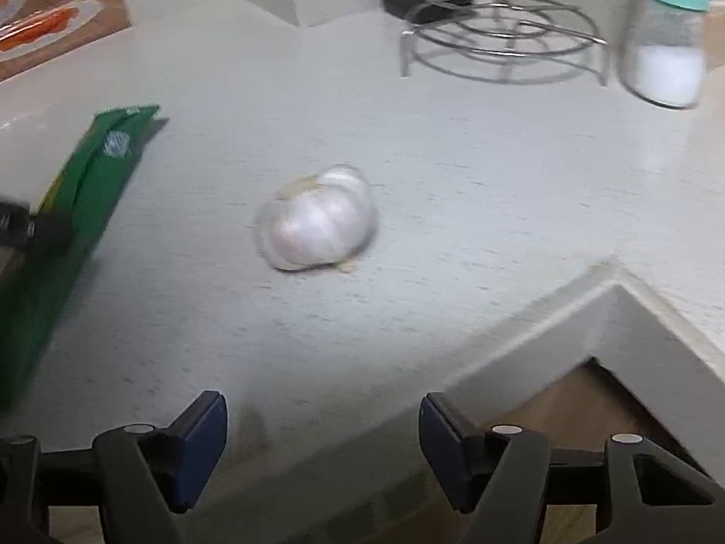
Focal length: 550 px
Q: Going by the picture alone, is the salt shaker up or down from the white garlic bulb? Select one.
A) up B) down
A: A
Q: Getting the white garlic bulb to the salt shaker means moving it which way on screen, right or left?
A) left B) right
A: B
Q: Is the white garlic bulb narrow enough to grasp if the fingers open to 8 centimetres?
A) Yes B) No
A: A
